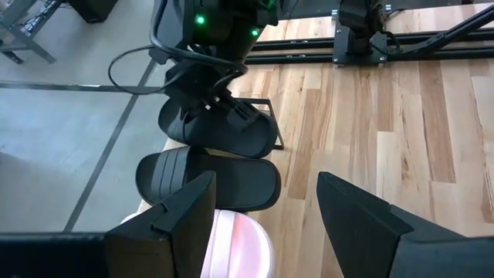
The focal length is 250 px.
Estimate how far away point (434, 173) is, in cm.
48.0
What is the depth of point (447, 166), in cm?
48.0
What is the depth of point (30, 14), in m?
2.797
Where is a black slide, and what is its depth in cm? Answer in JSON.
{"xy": [218, 140], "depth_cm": 43.3}
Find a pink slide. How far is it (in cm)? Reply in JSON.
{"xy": [239, 258], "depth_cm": 31.7}
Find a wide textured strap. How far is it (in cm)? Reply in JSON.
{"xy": [170, 168], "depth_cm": 40.3}
